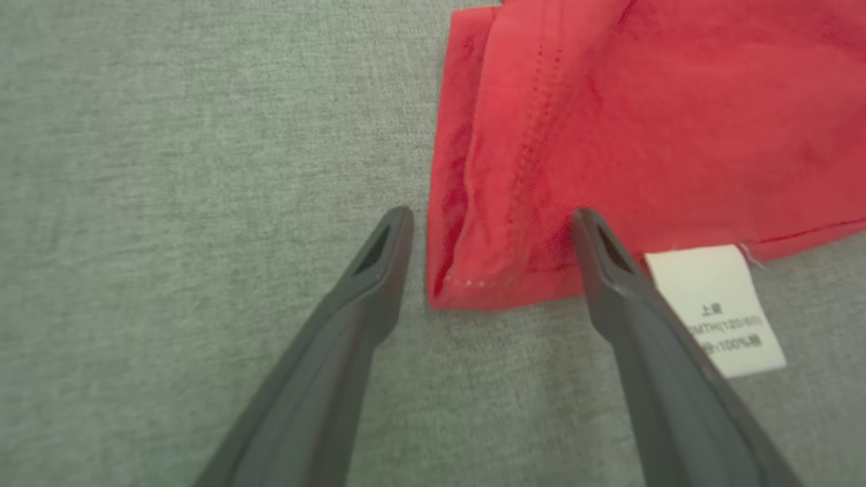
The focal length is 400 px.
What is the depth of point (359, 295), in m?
0.076
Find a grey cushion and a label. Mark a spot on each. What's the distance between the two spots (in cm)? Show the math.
Grey cushion: at (199, 36), depth ≈ 11.7 cm
Label: at (702, 276), depth ≈ 10.1 cm
Offset in the image plane ≈ 16.0 cm
Depth offset = 11.7 − 10.1 = 1.6 cm
Total distance = √(offset in the image plane² + depth offset²) = √(16.0² + 1.6²) = 16.1 cm
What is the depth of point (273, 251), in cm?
9.5
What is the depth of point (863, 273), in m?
0.129
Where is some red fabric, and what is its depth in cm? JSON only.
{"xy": [717, 91], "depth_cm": 13.2}
